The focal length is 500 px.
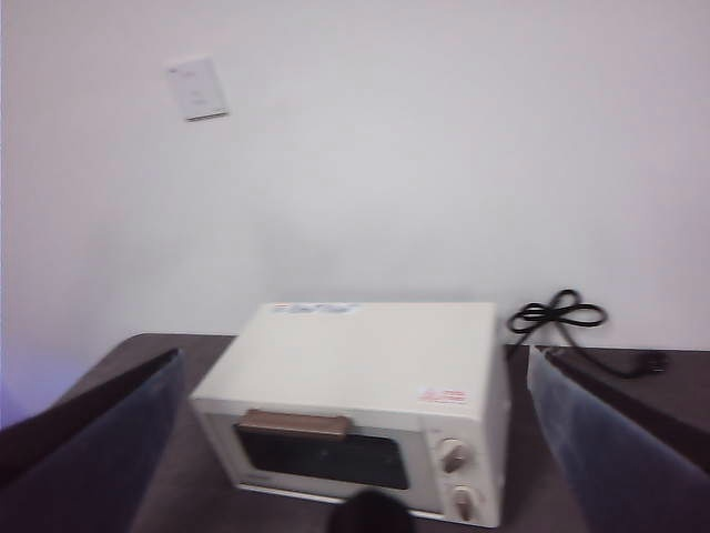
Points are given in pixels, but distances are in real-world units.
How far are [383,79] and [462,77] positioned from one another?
0.377 feet

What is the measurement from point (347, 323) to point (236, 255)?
39.1 cm

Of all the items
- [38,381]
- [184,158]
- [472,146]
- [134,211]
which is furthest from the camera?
[38,381]

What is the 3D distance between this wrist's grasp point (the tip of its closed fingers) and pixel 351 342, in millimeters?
524

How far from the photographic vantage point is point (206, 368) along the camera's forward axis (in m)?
1.027

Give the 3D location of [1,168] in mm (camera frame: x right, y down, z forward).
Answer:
(-758, -202, 1048)

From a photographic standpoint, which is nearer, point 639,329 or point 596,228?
point 596,228

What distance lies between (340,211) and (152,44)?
1.330 feet

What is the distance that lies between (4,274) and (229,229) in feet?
2.228

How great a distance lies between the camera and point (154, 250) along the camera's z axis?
104.8cm

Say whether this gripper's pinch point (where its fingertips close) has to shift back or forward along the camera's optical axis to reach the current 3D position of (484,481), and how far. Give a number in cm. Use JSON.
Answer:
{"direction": "forward", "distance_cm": 41.5}

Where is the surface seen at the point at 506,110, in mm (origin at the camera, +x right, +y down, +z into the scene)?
(202, -219, 712)

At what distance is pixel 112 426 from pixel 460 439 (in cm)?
47.8

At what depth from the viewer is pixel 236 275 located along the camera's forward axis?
40.14 inches

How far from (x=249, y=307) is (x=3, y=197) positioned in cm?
59.1

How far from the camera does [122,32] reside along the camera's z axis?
82.1 centimetres

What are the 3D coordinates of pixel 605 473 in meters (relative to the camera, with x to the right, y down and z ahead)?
(0.048, 0.042, 0.100)

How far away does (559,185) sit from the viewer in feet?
2.439

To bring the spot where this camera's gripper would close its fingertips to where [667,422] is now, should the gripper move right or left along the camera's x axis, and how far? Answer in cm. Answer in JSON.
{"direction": "right", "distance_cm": 5.7}

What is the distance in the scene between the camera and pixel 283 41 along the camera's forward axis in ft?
2.473

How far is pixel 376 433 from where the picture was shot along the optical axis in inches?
21.97

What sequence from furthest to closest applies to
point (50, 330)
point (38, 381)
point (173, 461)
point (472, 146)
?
1. point (38, 381)
2. point (50, 330)
3. point (173, 461)
4. point (472, 146)

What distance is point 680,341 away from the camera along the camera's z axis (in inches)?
31.80

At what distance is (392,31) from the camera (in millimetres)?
703

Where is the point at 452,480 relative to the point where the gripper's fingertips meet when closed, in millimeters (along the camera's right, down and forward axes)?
(98, 214, 425)

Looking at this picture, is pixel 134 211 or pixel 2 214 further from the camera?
pixel 2 214

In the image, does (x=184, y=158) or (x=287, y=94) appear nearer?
(x=287, y=94)
